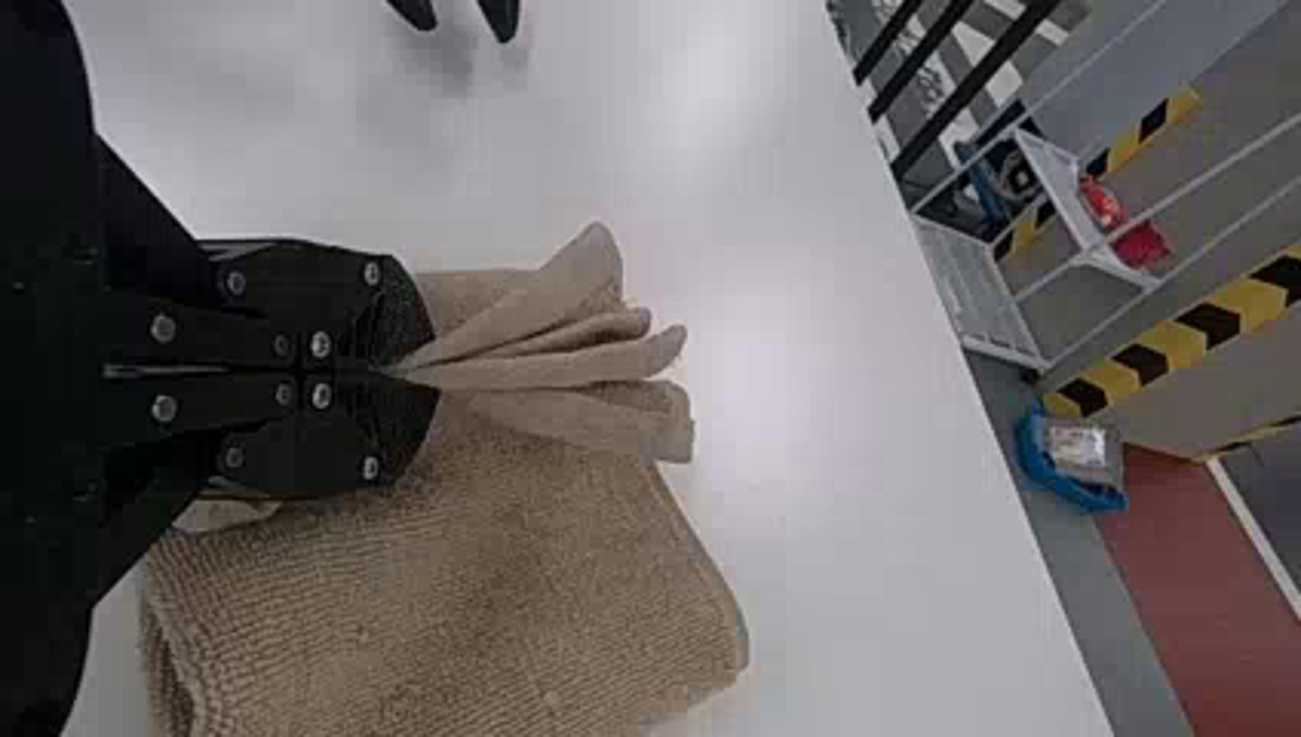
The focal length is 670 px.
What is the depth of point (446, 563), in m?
0.24
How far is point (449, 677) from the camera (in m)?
0.22
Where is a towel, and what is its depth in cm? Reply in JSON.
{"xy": [489, 600], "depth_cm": 23.6}
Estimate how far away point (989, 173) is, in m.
2.53
